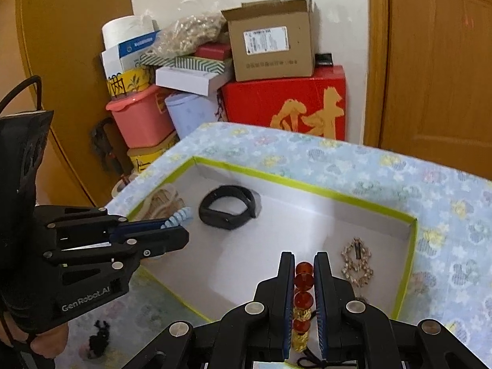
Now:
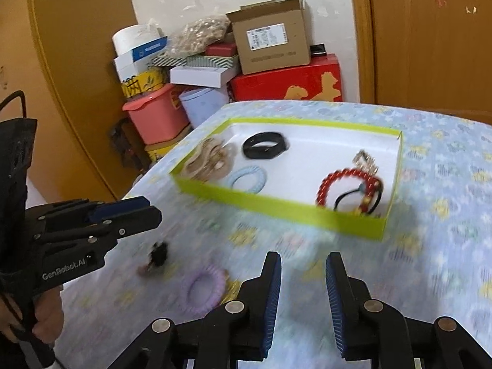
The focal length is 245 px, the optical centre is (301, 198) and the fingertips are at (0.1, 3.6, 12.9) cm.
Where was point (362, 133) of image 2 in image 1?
[360, 210]
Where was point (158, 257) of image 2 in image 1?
[97, 345]
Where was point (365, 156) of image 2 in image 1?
[359, 248]
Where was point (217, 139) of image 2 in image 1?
[169, 192]
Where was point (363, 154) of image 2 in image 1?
[357, 246]
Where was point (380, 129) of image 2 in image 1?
[386, 208]
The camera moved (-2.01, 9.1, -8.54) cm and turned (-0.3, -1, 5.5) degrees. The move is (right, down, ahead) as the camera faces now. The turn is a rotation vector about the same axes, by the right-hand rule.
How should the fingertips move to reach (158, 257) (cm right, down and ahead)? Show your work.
In image 1: (97, 345)
Lens distortion: too large to triangulate
Depth ≈ 22.5 cm
Right of the camera ≈ -15.3 cm
Down from the camera ≈ 6.2 cm
Offset = (right, down, depth) - fingertips = (-15.3, 6.2, 22.5) - (0.1, 3.6, 12.9) = (-15.4, 2.6, 9.6) cm
Is that point where the fingertips would close? no
